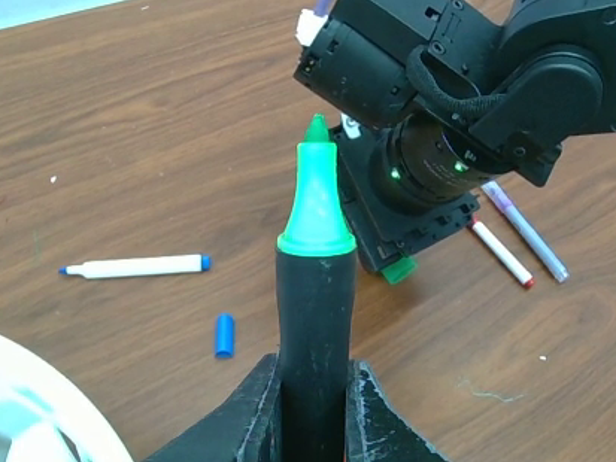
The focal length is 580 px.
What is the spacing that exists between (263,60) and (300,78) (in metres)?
0.332

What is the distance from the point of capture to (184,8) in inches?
25.55

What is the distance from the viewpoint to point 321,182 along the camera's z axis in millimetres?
116

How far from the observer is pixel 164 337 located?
42.8 cm

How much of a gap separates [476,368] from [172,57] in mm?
420

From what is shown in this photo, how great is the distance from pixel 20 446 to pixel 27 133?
30.3 centimetres

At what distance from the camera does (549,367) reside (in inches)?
17.00

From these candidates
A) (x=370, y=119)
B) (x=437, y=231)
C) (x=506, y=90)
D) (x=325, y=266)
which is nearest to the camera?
(x=325, y=266)

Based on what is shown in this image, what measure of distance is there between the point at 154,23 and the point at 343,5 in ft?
1.378

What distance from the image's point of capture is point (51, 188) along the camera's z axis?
50.1 cm

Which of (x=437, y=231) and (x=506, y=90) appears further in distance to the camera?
(x=437, y=231)

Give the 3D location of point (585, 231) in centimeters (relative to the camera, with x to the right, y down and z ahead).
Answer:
(25.2, 0.0, 51.1)

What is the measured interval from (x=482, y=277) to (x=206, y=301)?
0.737 feet

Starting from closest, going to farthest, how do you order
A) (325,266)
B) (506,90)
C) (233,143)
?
(325,266), (506,90), (233,143)

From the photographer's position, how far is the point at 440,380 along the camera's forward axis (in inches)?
16.57

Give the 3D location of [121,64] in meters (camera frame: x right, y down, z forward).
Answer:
(-0.180, -0.161, 0.592)

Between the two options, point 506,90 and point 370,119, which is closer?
point 506,90

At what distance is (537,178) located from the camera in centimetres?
29.2

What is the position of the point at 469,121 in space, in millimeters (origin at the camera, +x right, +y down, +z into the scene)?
(73, -49, 263)

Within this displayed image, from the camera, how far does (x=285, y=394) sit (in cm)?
12.0

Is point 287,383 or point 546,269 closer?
point 287,383

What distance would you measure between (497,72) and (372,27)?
0.060 meters

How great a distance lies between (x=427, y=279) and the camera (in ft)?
1.547
